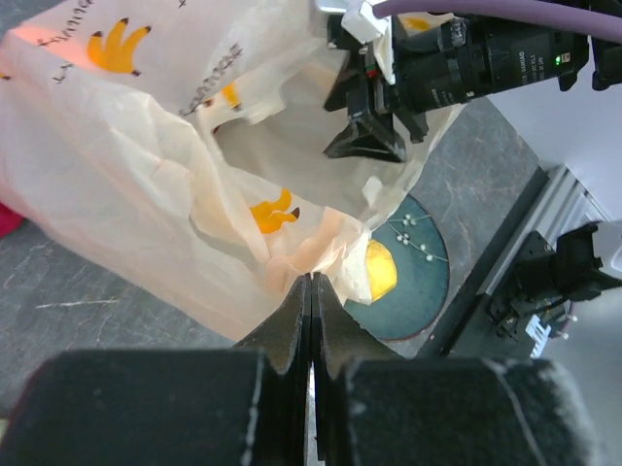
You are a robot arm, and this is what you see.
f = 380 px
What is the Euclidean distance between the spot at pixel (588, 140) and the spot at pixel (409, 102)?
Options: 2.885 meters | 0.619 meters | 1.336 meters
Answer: 0.619 meters
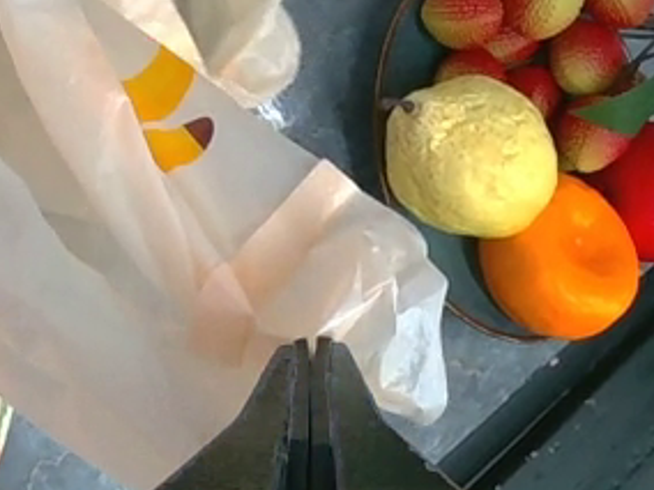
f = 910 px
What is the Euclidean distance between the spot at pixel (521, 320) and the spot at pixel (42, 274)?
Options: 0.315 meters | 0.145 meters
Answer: 0.315 meters
